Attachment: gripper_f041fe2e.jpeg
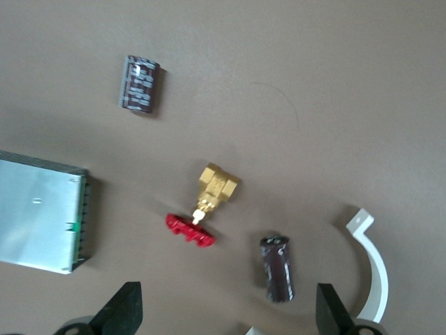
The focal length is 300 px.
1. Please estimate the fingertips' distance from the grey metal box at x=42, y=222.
Roughly 21.3 cm.
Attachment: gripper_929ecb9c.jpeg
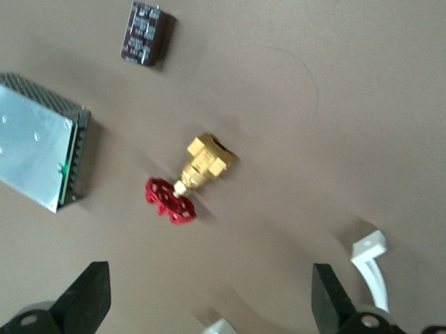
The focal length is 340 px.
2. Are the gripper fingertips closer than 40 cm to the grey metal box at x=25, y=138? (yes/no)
Yes.
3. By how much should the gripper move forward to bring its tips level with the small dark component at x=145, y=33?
Roughly 12.2 cm.
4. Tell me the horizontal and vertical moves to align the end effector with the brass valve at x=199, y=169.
1.7 cm to the left, 3.7 cm up.
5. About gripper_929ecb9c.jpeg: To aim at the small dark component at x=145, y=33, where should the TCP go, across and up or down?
5.9 cm to the left, 14.7 cm up.
